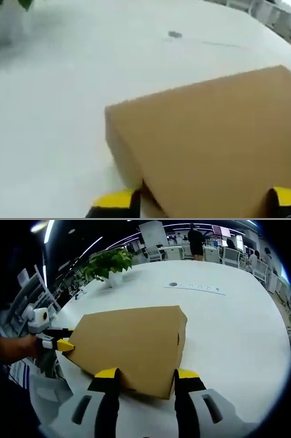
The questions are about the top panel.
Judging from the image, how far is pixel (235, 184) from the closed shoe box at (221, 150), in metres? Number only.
0.025
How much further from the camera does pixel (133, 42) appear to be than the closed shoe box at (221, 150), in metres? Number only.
0.304
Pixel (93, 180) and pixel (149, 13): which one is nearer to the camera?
pixel (93, 180)
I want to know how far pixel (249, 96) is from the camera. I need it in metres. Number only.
0.160
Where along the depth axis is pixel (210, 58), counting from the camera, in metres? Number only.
0.412
